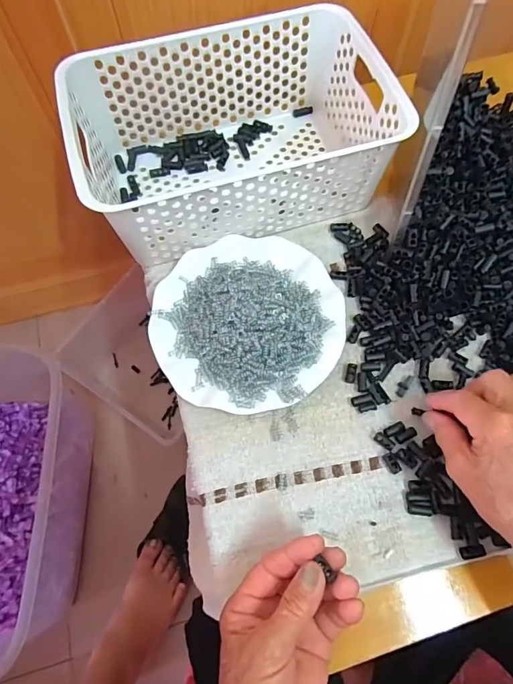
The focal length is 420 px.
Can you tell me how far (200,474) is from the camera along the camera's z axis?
372 mm

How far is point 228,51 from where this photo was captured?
1.487 feet

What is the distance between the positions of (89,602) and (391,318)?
772mm

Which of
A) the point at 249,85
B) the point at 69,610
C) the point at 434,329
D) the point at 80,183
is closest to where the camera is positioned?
the point at 80,183

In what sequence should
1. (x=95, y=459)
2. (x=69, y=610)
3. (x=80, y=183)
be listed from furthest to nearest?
(x=95, y=459)
(x=69, y=610)
(x=80, y=183)

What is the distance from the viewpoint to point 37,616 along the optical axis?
0.698 meters

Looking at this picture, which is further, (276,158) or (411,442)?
(276,158)

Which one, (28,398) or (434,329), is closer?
(434,329)

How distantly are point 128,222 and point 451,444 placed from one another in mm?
329

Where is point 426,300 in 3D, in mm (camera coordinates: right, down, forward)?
(167, -40, 412)

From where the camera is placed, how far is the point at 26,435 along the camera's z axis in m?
0.830

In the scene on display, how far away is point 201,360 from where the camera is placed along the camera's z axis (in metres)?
0.396

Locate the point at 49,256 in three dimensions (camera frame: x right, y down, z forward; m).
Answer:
(-0.405, -0.167, 0.819)

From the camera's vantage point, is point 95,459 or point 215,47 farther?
point 95,459

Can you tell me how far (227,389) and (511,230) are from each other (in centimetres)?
30.6

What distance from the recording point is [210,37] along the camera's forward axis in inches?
17.23

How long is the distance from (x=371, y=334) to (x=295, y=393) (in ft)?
0.345

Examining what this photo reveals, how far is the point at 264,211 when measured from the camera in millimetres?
420

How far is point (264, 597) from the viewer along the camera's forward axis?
29.5 cm

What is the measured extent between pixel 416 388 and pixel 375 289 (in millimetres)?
105

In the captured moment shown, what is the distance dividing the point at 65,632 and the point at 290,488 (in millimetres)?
644

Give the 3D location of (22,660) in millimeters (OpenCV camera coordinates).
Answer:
(-383, 523, 687)

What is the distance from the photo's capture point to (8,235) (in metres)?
0.734
